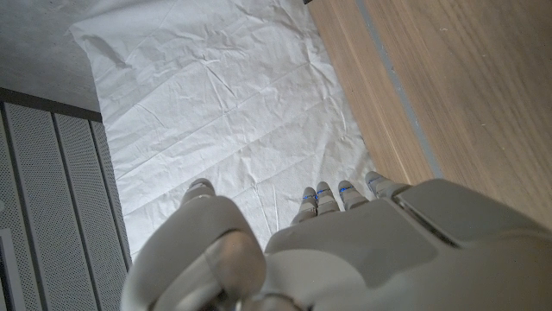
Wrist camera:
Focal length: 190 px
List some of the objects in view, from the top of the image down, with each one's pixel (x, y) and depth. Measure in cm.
white crinkled sheet: [245, 97]; 59.2 cm
gray perforated panel: [98, 130]; 143.1 cm
gray perforated panel: [102, 244]; 118.5 cm

